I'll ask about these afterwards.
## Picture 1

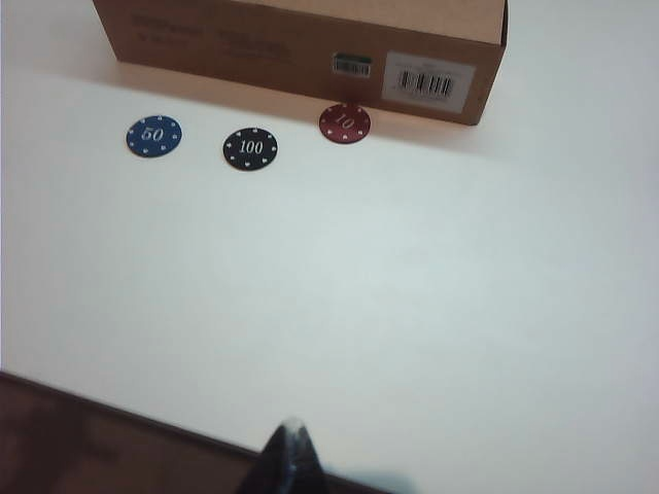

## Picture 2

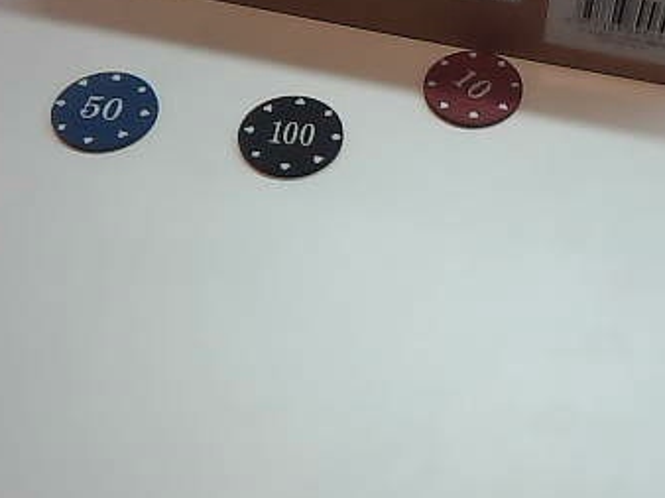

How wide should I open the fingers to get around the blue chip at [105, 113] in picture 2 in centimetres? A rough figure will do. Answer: 4cm.
